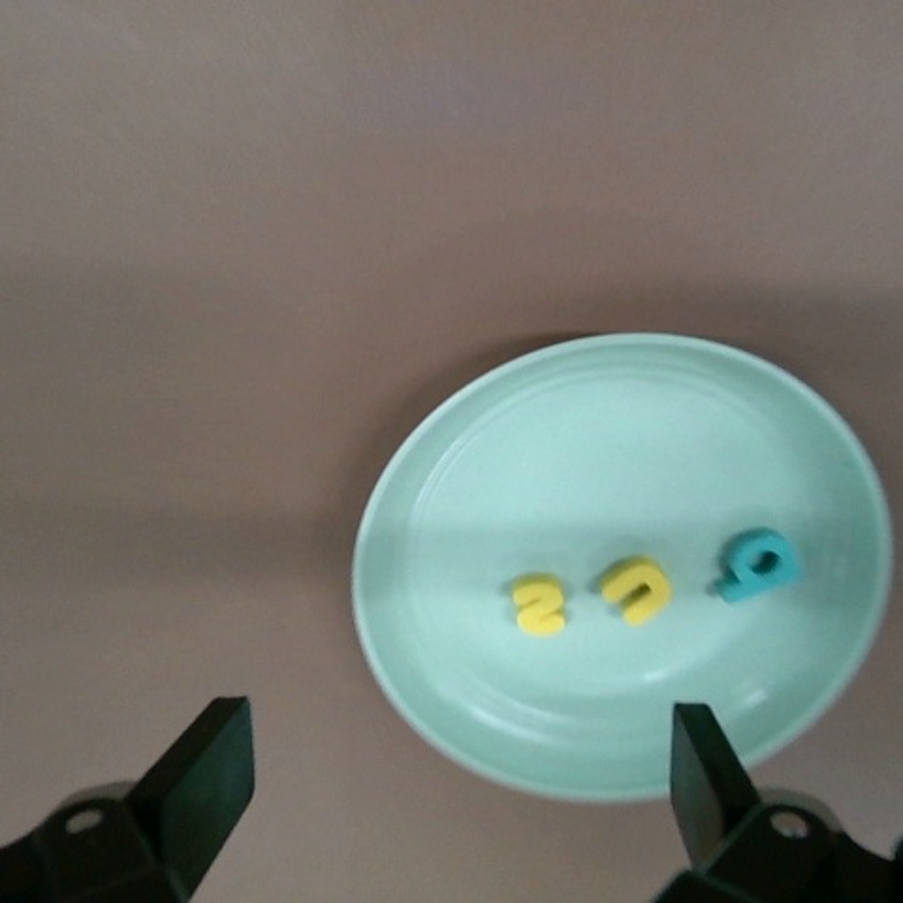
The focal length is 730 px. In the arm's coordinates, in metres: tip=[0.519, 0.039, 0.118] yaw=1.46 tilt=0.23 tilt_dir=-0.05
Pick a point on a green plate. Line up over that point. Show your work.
Green plate: pixel (593, 452)
Going straight down, the gripper lands at: (479, 504)
Error right in the picture ≈ 0.043 m
Error up in the picture ≈ 0.020 m
Picture right, in the arm's axes = (cos(yaw), sin(yaw)) = (cos(1.46), sin(1.46)) = (0.111, 0.994)
Picture up, in the arm's axes = (-sin(yaw), cos(yaw)) = (-0.994, 0.111)
Move = error right · picture right + error up · picture up = 0.043 · (0.111, 0.994) + 0.020 · (-0.994, 0.111) = (-0.015, 0.045) m
Goal = tip + move = (0.519, 0.039) + (-0.015, 0.045) = (0.504, 0.084) m
Distance to move = √((-0.015)² + 0.045²) = 0.047 m
Already lined up (within 0.02 m)? 0.047 ≥ 0.02, so no
